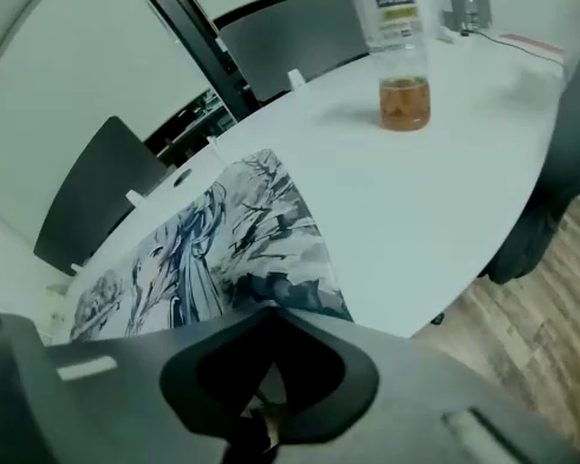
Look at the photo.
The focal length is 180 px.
Input: Does the point at (167, 299) or the point at (253, 58) sit farther from the camera?
Output: The point at (253, 58)
Input: ok so the point at (293, 91) and the point at (223, 230), which one is further away from the camera in this shot
Output: The point at (293, 91)
Input: How far does the camera sit from the point at (306, 202) (mm)?
Output: 184 mm
Input: Where along the depth axis is the point at (126, 157), counting from the camera (mm)?
Output: 377 mm
